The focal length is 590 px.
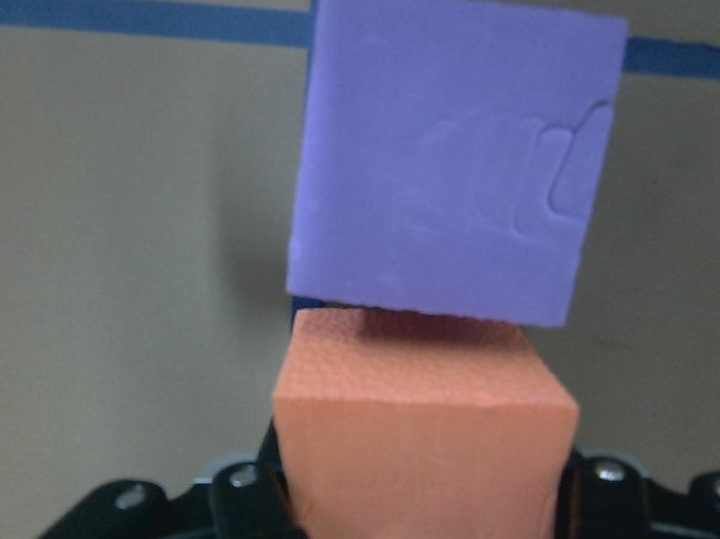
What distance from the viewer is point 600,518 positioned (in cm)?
9.3

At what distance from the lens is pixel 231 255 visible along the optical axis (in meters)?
0.179

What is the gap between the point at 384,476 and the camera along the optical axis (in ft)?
0.362

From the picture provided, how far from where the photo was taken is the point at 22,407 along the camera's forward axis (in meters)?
0.189

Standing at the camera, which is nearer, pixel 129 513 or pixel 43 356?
pixel 129 513

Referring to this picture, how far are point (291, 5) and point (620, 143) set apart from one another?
102mm

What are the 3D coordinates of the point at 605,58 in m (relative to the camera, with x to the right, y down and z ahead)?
(0.043, -0.037, 0.104)

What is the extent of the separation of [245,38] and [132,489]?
0.409 feet

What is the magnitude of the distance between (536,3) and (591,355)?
0.103 m

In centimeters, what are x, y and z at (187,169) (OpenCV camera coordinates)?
(-5.1, -3.0, 17.6)

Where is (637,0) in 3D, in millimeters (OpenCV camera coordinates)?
(77, -74, 163)

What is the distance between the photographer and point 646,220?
17.1cm

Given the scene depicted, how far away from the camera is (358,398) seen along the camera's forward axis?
0.351ft

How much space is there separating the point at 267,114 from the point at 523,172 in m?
0.091

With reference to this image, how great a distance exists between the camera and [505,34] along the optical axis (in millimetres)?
104

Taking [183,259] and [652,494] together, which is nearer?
[652,494]

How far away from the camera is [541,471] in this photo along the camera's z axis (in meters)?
0.110

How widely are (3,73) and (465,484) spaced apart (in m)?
0.172

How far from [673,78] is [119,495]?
17.3 cm

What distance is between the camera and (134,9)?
17.1cm

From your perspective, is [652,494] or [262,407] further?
[262,407]
